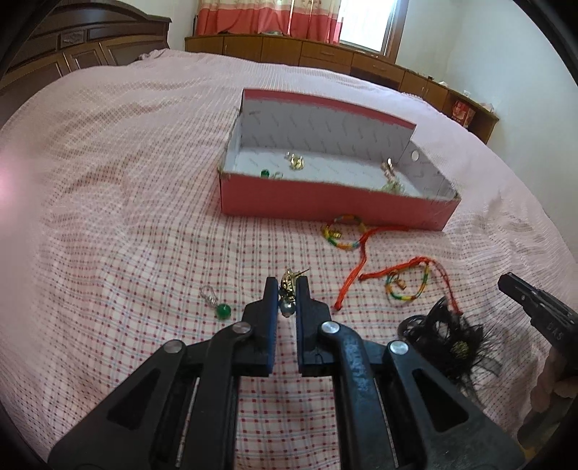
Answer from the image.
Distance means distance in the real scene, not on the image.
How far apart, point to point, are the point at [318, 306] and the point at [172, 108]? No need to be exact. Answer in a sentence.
Measured point to point, the point at [318, 306] and the point at [172, 108] are 50 cm apart.
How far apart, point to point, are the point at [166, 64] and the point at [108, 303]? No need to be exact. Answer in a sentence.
Measured point to point, the point at [166, 64] and the point at [108, 303] are 103 cm apart.
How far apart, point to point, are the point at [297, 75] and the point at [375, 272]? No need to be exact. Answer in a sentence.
Measured point to point, the point at [297, 75] and the point at [375, 272] are 95 cm apart.
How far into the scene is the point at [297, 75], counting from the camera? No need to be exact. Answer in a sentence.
Along the camera's viewing axis, the point at [297, 75] is 80 cm out.
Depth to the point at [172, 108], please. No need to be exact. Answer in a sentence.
The point at [172, 108] appears at a camera distance of 39 cm.
